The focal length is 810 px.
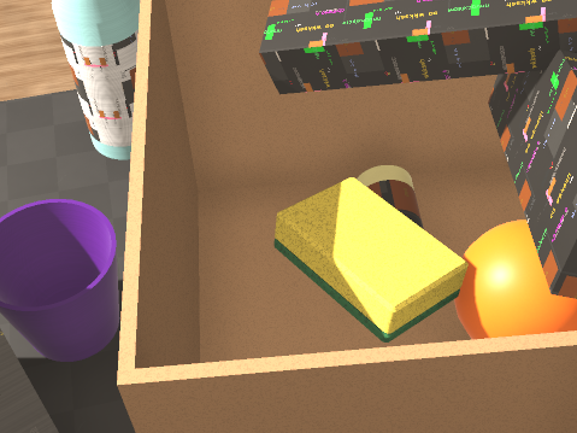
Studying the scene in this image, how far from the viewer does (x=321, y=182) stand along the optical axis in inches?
25.41

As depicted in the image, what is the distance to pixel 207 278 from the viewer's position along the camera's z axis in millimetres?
587

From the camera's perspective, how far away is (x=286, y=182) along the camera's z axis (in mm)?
644

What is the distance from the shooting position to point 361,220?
436 mm

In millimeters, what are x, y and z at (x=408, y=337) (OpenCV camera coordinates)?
(82, 82, 549)

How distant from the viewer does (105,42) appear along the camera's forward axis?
0.586 m

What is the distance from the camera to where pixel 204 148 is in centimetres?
60.9

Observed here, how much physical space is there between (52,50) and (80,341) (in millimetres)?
475

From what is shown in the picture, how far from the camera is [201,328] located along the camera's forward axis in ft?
1.833

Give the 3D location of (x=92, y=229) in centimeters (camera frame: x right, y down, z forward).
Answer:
(-13.0, 0.9, 54.1)

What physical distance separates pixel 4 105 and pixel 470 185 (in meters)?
0.408

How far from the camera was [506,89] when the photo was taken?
19.77 inches

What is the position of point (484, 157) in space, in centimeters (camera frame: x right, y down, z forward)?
(15.5, -4.7, 64.0)

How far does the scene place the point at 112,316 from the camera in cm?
54.1
